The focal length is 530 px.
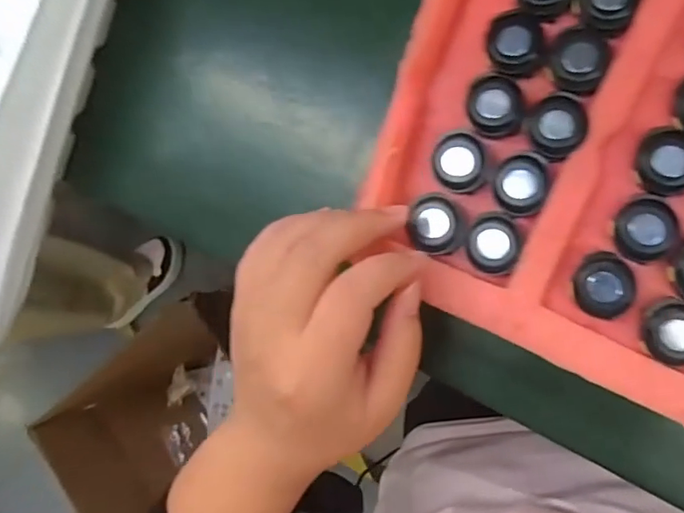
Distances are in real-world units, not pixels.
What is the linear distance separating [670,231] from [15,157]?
0.35 m

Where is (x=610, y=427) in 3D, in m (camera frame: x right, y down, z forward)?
(0.140, 0.088, 0.250)

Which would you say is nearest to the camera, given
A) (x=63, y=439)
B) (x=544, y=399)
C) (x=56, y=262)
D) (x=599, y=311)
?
(x=599, y=311)

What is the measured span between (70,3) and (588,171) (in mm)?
297

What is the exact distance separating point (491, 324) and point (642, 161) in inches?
4.08

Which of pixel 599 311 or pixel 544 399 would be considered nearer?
pixel 599 311

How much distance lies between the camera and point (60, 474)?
0.94 m

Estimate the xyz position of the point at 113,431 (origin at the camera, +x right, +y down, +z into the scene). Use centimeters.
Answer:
(-37.5, 30.4, 101.6)

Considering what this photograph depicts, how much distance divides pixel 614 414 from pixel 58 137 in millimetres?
353

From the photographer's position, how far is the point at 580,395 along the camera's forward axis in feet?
0.84

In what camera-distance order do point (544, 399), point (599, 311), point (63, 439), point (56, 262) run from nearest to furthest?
point (599, 311) → point (544, 399) → point (63, 439) → point (56, 262)

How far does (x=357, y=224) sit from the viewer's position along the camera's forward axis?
22.4cm

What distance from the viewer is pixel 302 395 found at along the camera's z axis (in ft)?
0.69

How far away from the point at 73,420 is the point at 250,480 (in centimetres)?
81.7

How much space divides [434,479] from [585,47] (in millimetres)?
295

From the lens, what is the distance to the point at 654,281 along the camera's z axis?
0.22 metres

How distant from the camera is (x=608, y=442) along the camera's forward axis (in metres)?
0.25

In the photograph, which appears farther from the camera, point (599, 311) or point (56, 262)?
point (56, 262)

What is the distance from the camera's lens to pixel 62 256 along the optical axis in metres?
1.07

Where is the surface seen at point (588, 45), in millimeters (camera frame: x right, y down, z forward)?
(116, -99, 226)

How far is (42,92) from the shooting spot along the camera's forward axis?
332 mm

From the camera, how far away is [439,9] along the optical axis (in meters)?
0.26
